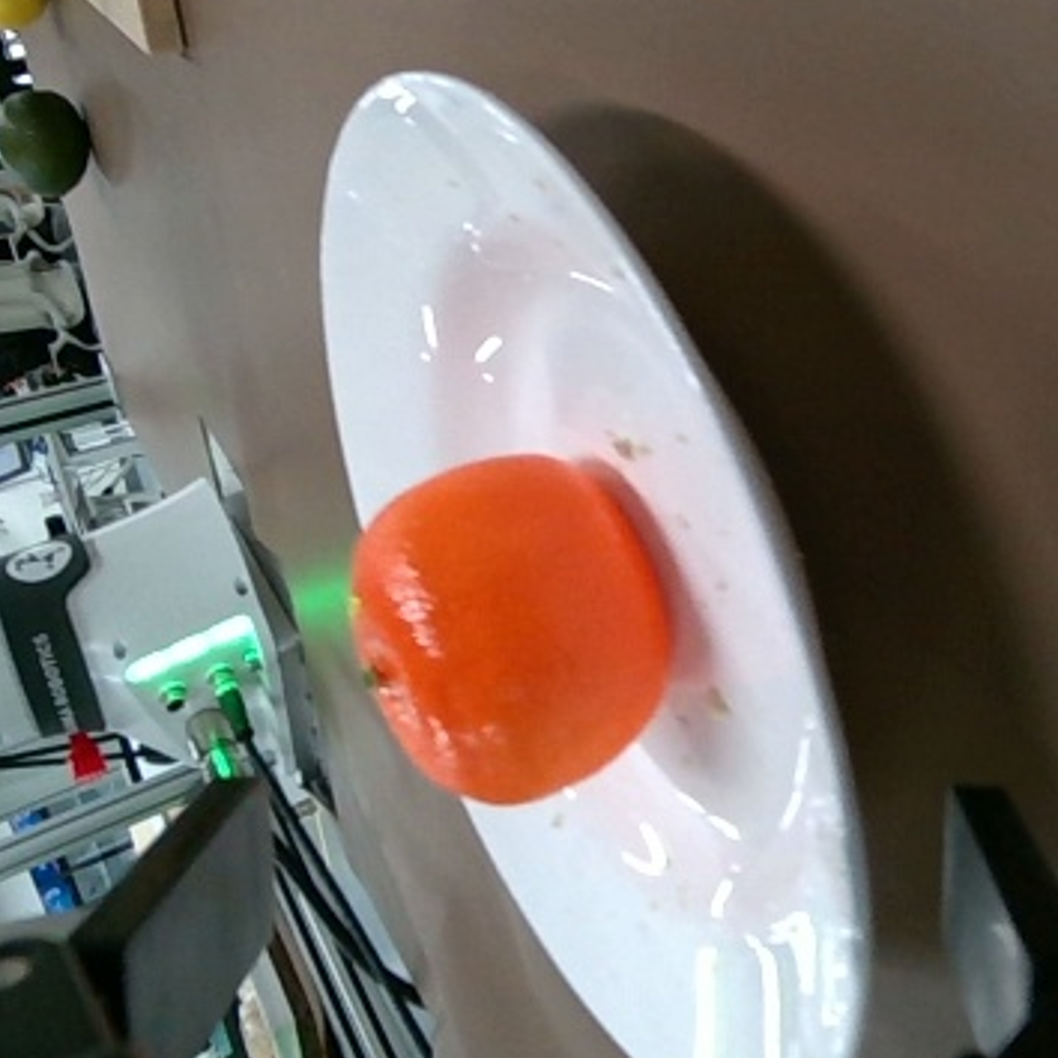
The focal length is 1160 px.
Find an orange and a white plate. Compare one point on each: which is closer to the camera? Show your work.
Orange: at (512, 611), depth ≈ 19.9 cm
White plate: at (691, 880), depth ≈ 22.8 cm
Compare the depths: 19.9 < 22.8
Closer to the camera: orange
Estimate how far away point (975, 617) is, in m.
0.161
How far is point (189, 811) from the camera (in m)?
0.137
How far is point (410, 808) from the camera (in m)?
0.503
